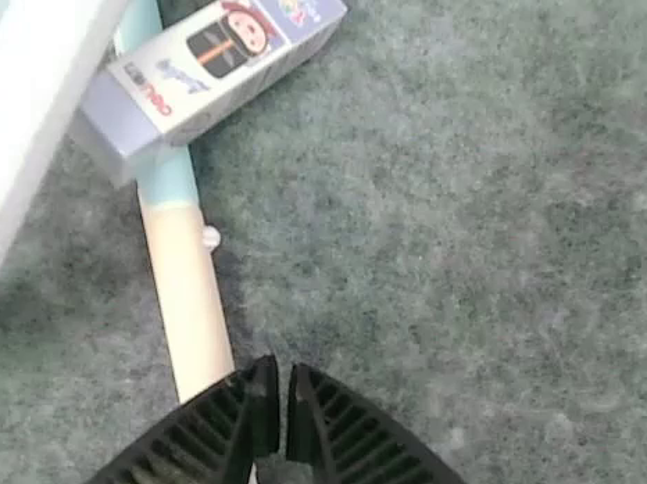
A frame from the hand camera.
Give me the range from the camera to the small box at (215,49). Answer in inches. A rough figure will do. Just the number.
5
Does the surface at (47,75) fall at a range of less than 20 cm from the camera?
yes
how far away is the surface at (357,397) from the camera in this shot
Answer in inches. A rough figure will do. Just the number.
4
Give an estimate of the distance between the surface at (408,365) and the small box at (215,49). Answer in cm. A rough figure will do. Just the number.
8
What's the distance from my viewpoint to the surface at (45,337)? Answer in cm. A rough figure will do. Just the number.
14
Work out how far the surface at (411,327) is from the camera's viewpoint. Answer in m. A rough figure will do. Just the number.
0.14
